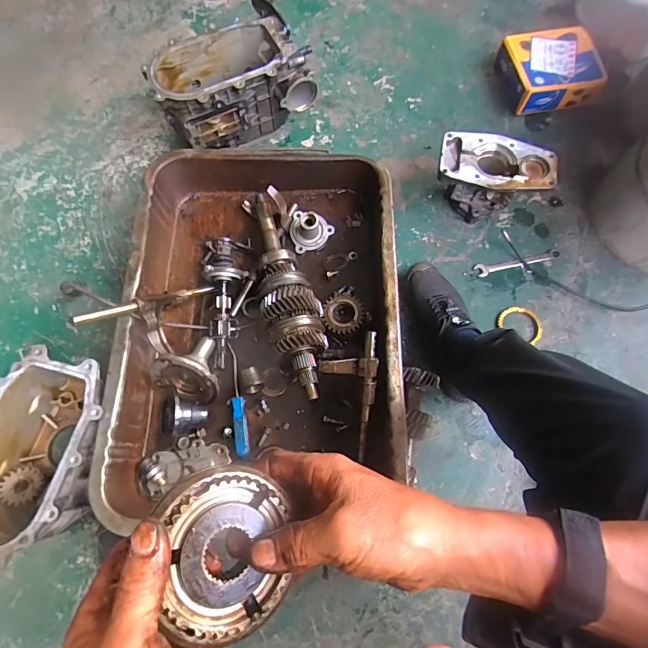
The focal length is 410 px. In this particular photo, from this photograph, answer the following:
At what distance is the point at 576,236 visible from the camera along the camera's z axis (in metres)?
0.786

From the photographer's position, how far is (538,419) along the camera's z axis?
1.266 ft

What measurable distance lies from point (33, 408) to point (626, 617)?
0.738m

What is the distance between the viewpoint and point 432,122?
86.4 cm

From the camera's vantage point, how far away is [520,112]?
0.861m

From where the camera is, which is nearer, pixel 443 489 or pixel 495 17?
pixel 443 489

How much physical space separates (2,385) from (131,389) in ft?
0.545

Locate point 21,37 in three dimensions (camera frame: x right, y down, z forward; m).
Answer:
(-0.704, -0.664, 0.954)

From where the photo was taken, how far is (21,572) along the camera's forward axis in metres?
0.620

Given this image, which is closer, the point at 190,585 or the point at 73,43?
the point at 190,585

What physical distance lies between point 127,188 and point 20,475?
54.6cm

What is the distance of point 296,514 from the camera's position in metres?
0.261

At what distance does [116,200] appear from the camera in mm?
819

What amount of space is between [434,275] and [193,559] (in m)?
0.608

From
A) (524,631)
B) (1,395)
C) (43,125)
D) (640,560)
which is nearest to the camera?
(640,560)

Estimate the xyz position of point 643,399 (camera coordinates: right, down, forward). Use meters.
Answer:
(0.237, 0.056, 0.305)

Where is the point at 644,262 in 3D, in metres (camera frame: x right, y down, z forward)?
(0.579, -0.111, 0.741)

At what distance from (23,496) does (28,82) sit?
0.875 meters

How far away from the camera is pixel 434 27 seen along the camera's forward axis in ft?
3.099

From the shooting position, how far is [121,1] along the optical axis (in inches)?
39.26

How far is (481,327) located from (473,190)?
0.247 m

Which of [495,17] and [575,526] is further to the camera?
[495,17]

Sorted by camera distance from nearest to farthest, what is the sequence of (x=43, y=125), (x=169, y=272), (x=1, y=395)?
1. (x=1, y=395)
2. (x=169, y=272)
3. (x=43, y=125)
